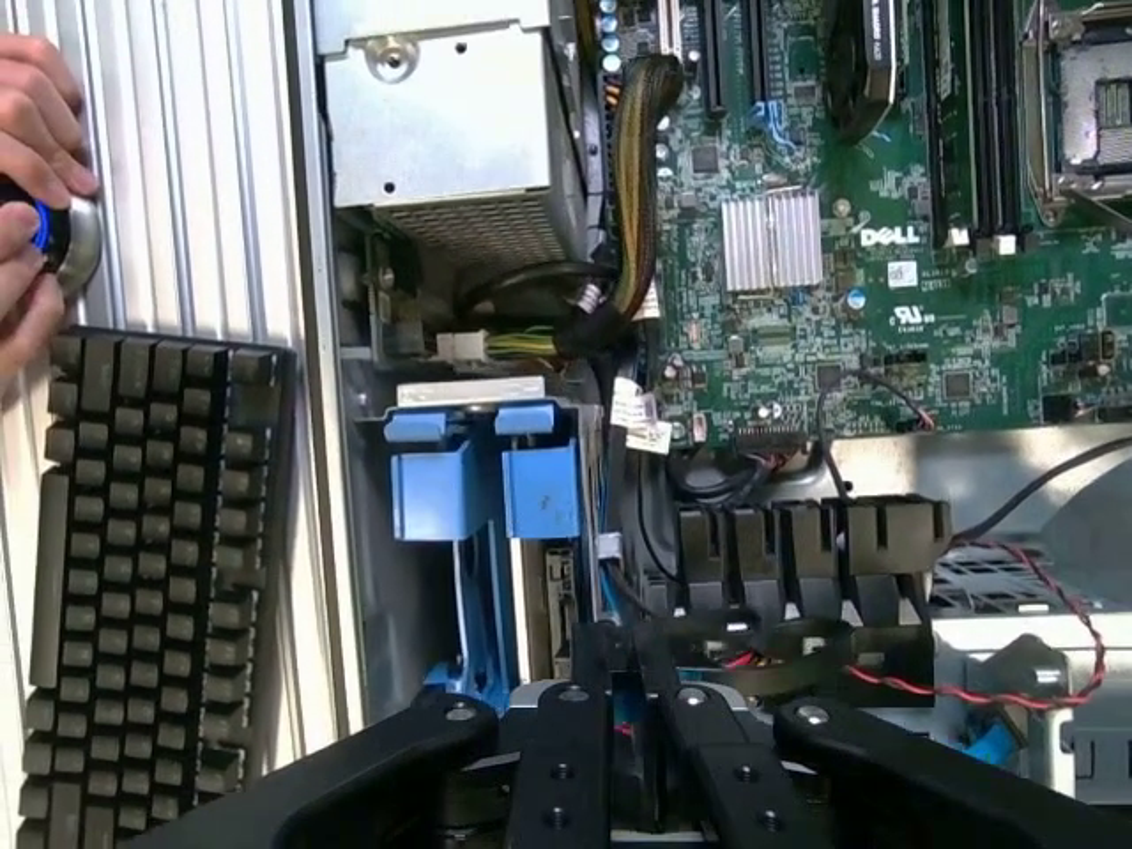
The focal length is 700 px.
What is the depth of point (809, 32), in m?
0.325
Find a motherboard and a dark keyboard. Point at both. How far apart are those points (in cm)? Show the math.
Motherboard: pixel (881, 213), depth: about 32.5 cm
Dark keyboard: pixel (163, 499), depth: about 35.3 cm
Offset in the image plane: about 38.0 cm
Depth offset = 35.3 - 32.5 = 2.8 cm
Straight-line distance = sqrt(offset in the image plane^2 + depth offset^2) = sqrt(38.0^2 + 2.8^2) = 38.1 cm
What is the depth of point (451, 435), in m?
0.218
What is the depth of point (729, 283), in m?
0.324
